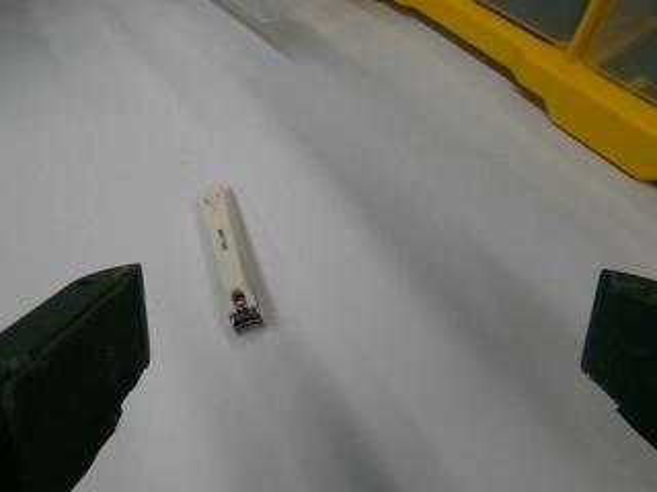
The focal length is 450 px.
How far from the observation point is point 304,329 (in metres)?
0.167

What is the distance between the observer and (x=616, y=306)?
7.6 cm

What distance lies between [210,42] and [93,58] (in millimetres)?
69

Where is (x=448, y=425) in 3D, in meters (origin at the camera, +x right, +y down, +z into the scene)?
(0.040, 0.060, 0.148)

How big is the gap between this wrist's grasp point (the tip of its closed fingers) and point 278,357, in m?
0.065

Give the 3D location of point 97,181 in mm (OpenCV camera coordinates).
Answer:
(-109, -31, 208)

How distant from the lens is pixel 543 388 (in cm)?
15.4

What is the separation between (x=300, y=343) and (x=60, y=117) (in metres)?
0.181

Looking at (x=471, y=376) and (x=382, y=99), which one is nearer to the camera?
(x=471, y=376)

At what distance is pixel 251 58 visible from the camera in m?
0.257

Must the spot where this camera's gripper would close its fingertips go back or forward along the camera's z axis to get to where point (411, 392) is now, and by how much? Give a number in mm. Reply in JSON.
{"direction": "forward", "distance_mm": 42}

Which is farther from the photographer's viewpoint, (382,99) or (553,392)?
(382,99)

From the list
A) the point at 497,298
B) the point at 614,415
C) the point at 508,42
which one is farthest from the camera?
the point at 508,42

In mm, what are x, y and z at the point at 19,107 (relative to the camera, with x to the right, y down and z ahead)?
(-168, -75, 238)

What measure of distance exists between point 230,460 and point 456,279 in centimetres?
10.5

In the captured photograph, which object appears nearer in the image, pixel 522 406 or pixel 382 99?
pixel 522 406

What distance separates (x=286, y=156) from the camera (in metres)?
0.214

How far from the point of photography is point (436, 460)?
143 millimetres

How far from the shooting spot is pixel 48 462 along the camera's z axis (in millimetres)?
60

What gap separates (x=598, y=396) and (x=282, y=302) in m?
0.116

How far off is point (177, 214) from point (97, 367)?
134 mm

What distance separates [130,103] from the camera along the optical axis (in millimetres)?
238

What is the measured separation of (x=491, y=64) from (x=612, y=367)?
0.214 metres

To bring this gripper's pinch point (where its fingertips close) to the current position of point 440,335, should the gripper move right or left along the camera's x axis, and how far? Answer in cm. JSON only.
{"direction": "right", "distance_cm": 3.5}

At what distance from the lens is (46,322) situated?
66 millimetres

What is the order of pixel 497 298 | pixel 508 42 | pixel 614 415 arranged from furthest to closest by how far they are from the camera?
pixel 508 42 > pixel 497 298 > pixel 614 415

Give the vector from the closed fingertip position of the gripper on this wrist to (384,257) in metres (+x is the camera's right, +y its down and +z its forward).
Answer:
(0.016, -0.002, 0.071)
